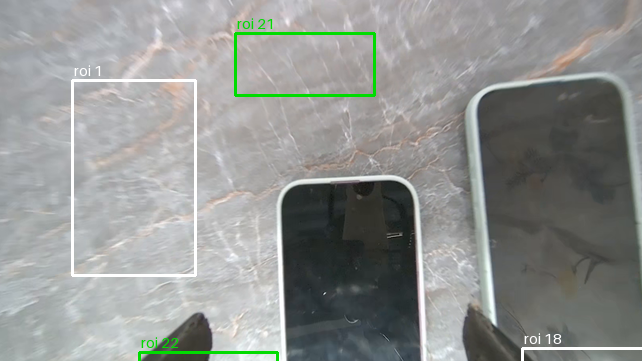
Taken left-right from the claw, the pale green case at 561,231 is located 11.4 centimetres right.
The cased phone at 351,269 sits 4.9 centimetres from the gripper's fingertips.
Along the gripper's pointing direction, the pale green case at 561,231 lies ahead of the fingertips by 4.4 centimetres.
